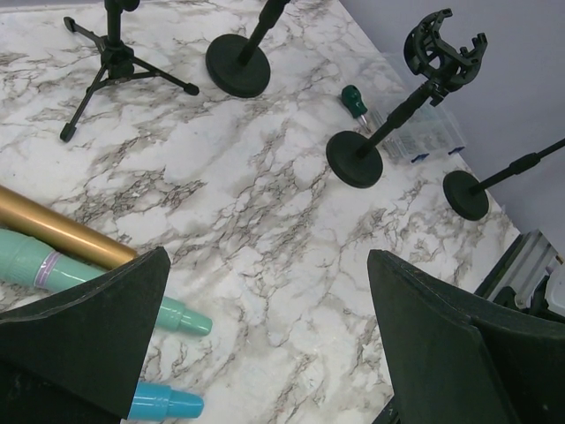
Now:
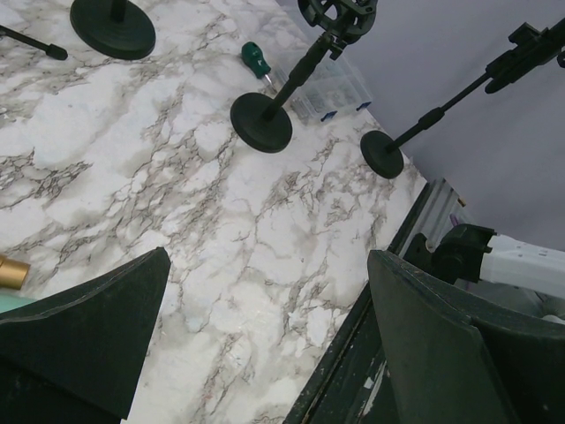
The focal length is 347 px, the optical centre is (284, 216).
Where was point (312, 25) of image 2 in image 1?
[416, 73]
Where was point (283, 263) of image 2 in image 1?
[362, 295]
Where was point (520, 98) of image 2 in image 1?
out of view
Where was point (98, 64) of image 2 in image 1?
[220, 99]
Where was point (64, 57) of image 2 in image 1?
[196, 93]
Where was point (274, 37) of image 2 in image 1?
[372, 81]
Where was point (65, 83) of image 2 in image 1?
[194, 114]
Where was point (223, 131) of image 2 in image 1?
[318, 164]
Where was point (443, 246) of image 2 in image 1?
[535, 303]
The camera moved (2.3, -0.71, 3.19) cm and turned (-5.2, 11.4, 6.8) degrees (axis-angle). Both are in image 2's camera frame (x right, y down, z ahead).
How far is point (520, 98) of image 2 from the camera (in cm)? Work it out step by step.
In image 1: out of view, so can't triangulate
Depth by eye ≈ 64.1 cm
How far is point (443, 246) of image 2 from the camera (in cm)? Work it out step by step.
In image 1: (535, 303)
Lens distortion: small
With the camera's turn undone = (535, 303) rotated by (5.2, -11.4, -6.8) degrees = (445, 240)
Shift in y = 240 − 246 = -6 px, too small to triangulate
Depth by eye ≈ 52.8 cm
